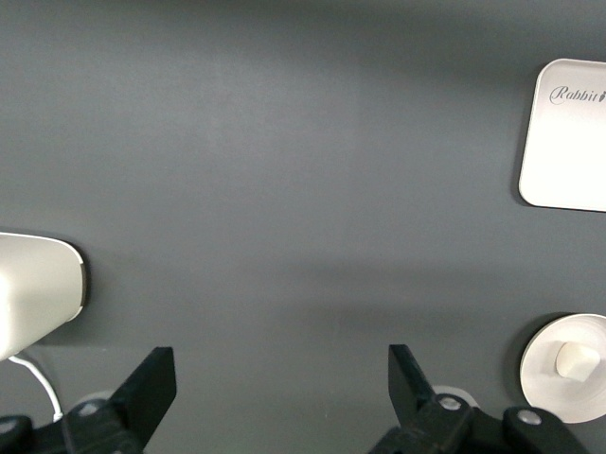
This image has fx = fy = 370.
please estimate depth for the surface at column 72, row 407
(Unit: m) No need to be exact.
0.62 m

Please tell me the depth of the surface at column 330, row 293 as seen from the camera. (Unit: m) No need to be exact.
0.60 m

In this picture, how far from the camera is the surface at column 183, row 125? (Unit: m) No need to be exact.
0.55 m

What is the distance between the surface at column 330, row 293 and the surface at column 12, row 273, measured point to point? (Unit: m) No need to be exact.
0.43 m

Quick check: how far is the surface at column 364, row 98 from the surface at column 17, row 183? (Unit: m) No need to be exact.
0.54 m

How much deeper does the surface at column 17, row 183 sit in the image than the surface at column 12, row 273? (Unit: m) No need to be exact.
0.12 m

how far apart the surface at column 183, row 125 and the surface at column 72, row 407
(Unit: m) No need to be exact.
0.51 m

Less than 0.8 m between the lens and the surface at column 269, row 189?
yep

